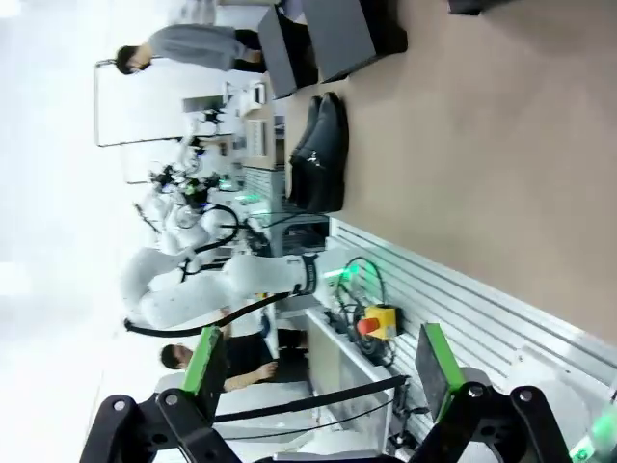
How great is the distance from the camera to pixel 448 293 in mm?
668

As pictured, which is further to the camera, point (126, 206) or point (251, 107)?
point (126, 206)

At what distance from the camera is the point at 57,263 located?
4.089m

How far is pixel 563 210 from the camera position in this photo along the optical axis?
28.7cm

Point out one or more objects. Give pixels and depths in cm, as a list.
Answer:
- yellow emergency-stop box (378,324): 82.8 cm

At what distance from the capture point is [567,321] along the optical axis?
28.5 centimetres

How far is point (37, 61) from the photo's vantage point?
3.463 m

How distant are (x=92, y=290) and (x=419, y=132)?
519.1cm

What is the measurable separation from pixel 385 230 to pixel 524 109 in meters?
0.353

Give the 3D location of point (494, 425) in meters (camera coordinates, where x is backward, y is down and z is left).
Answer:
(-0.085, 0.057, -0.056)

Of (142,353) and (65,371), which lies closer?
(65,371)

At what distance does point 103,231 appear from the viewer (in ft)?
14.334

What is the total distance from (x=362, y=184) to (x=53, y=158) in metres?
4.953

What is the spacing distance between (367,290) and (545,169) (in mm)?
738

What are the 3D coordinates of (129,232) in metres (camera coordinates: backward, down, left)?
(-4.576, -0.083, 2.594)

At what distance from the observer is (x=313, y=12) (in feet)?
1.942

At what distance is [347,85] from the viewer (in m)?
0.706

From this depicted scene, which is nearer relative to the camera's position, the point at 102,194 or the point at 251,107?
the point at 251,107
